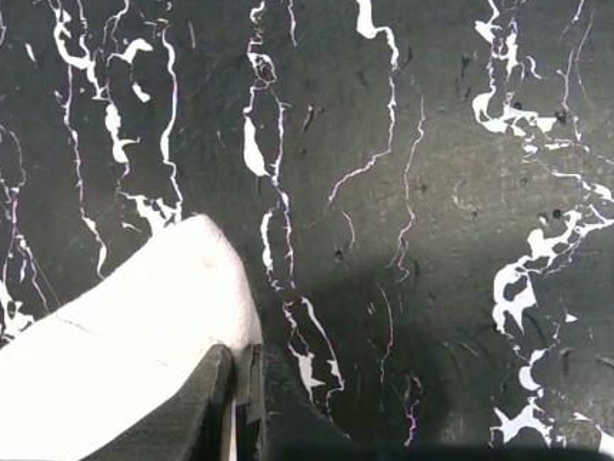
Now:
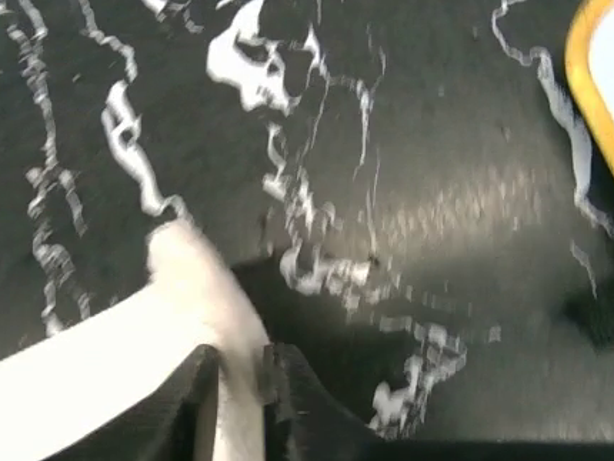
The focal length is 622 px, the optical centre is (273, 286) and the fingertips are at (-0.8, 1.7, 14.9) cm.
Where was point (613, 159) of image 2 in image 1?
out of view
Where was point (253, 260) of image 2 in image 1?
[450, 92]
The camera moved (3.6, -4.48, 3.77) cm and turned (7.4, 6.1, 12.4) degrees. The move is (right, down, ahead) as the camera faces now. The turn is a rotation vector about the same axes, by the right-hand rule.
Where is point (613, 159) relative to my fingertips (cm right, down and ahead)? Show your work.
In image 1: out of view, so can't triangulate
Depth ≈ 17.0 cm
Right of the camera = (x - centre x) · depth / focal length = (613 - 273) · 17.0 / 622 = 9.3 cm
Down from the camera = (y - centre y) · depth / focal length = (159 - 286) · 17.0 / 622 = -3.5 cm
Offset = (right, down, depth) - fingertips = (9.3, -3.5, 17.0) - (-0.8, 1.7, 14.9) = (10.1, -5.2, 2.1) cm
Between the fingers? no
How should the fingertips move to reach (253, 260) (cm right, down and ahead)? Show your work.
In image 1: (450, 92)
Lens distortion: small
Corrected for the turn = (450, 92) rotated by (-7.4, -6.1, -12.4) degrees = (341, 155)
Disparity in y = 155 - 260 = -105 px
Pixels from centre = 155 - 286 = -131 px
Depth = (focal length · move down - pixels from centre · move ahead) / disparity = (622 · (-4.48) - (-131) · 3.77) / (-105) = (-2786.56 - (-493.87)) / (-105) = -2292.69 / (-105) = 21.8 cm
Right of the camera = (x - centre x) · depth / focal length = (253 - 273) · 21.8 / 622 = -0.7 cm
Down from the camera = (y - centre y) · depth / focal length = (260 - 286) · 21.8 / 622 = -0.9 cm
Offset = (right, down, depth) - fingertips = (-0.7, -0.9, 21.8) - (-0.8, 1.7, 14.9) = (0.1, -2.6, 6.9) cm
Between the fingers? no
